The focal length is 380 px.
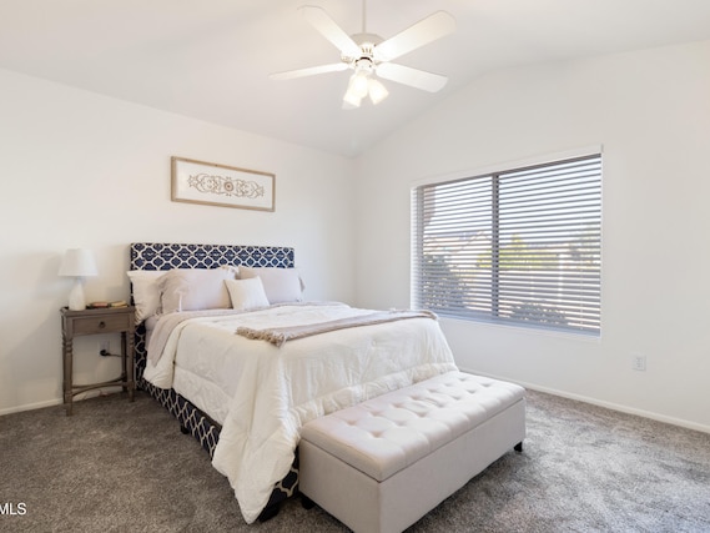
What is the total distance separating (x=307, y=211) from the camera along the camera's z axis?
4621 mm

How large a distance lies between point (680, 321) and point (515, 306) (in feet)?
3.88

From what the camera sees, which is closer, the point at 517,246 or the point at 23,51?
the point at 23,51

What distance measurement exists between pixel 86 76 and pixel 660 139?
438 centimetres

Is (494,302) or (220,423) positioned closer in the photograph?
(220,423)

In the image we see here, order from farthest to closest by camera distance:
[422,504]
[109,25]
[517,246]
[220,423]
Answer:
[517,246]
[109,25]
[220,423]
[422,504]

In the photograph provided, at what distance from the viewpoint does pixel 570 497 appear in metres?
1.88

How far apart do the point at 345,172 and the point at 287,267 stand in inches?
63.0

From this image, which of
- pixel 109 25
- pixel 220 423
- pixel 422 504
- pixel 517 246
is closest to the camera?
pixel 422 504

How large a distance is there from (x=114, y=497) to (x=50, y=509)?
0.25 m

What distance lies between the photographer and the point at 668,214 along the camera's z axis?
2834mm

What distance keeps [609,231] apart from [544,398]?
57.7 inches

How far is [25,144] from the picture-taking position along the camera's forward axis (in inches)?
109

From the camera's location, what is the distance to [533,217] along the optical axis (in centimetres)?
358

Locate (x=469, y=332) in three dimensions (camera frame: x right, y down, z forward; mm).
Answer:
(1181, 684, 3962)

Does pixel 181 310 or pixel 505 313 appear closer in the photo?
pixel 181 310

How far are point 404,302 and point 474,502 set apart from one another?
2794 mm

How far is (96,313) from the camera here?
108 inches

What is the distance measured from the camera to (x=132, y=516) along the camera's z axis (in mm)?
1637

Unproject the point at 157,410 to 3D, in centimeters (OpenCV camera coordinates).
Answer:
(-153, 111, 284)

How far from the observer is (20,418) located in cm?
261

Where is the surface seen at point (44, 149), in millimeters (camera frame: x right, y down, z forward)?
(-2442, -922, 2837)

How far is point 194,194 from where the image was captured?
143 inches
